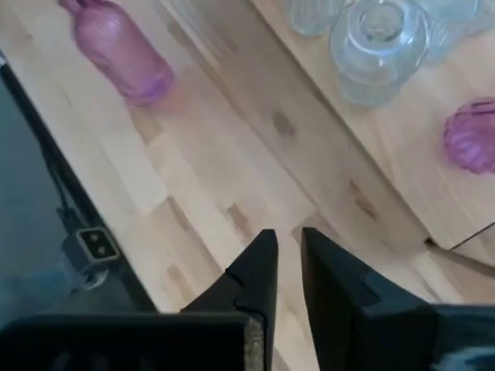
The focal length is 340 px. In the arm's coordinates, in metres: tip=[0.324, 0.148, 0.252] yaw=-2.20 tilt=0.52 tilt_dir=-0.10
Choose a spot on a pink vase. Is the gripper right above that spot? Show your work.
Pink vase: at (112, 42)
Where the gripper would land: (333, 223)
Gap right in the image ≈ -0.198 m
Gap up in the image ≈ 0.174 m
Image right, in the arm's axes = (cos(yaw), sin(yaw)) = (cos(-2.20), sin(-2.20)) = (-0.589, -0.808)
Image up, in the arm's axes = (-sin(yaw), cos(yaw)) = (0.808, -0.589)
Move = gap right * image right + gap up * image up = -0.198 * (-0.589, -0.808) + 0.174 * (0.808, -0.589) = (0.257, 0.057) m
Target = tip + move = (0.324, 0.148) + (0.257, 0.057) = (0.581, 0.205) m
Length of the move = sqrt(0.257^2 + 0.057^2) = 0.263 m
Lined up (within 0.02 m)? 0.263 >= 0.02, so no
